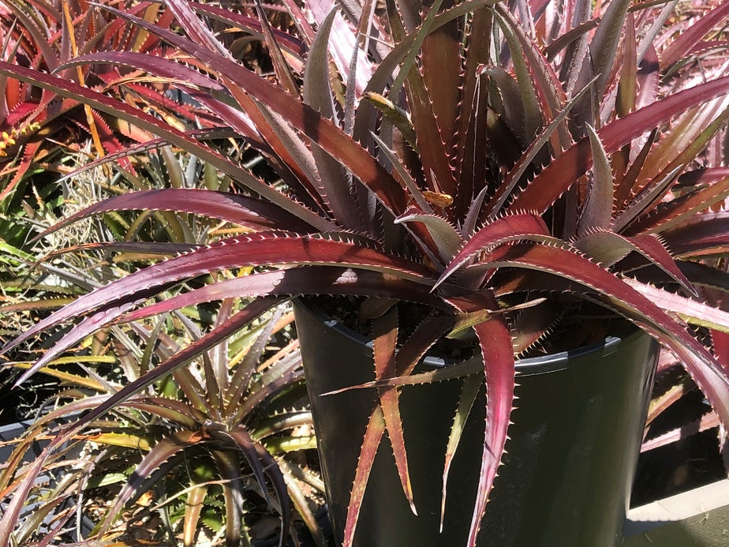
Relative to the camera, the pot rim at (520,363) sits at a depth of 87.6 cm.
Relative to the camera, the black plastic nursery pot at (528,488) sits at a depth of 93.2 cm.
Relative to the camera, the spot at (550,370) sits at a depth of 87.9 cm.
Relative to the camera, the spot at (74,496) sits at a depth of 122.0 cm.
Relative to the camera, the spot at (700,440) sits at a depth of 127.5 cm.
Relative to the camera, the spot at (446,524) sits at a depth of 93.8 cm.
